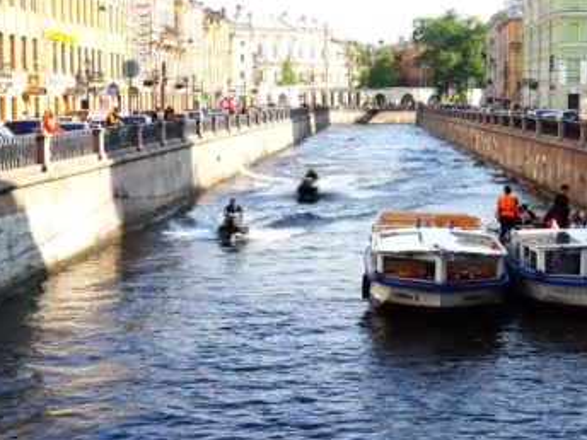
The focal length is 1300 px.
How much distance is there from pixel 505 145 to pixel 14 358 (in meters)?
51.7

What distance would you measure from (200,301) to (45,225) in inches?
210

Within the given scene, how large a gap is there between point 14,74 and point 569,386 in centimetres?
4999

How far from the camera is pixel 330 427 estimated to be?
56.7 feet

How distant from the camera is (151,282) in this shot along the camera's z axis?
97.4 feet

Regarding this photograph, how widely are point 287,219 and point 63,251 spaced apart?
1326cm

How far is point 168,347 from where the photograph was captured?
73.4 ft

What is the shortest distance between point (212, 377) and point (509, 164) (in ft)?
163

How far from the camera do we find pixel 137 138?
44.0 meters

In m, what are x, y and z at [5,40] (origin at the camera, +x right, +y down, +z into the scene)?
(-13.99, -8.78, 64.42)

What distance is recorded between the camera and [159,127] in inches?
1889

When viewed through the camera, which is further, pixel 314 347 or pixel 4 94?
pixel 4 94

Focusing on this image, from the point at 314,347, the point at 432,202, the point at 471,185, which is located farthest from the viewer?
the point at 471,185

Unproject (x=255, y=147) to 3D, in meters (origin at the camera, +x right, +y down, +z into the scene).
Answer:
(-2.32, -4.41, 79.42)

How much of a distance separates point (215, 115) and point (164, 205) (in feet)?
69.8

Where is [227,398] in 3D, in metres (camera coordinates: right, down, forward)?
(-0.95, 2.58, 18.91)

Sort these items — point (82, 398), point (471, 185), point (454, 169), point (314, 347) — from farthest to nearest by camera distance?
point (454, 169) → point (471, 185) → point (314, 347) → point (82, 398)

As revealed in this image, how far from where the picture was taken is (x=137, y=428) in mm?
17352

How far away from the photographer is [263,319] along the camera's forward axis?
2482 centimetres

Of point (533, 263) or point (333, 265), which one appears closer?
point (533, 263)

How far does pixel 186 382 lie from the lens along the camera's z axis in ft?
65.3

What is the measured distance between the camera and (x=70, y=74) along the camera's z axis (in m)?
76.4

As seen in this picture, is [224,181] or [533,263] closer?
[533,263]
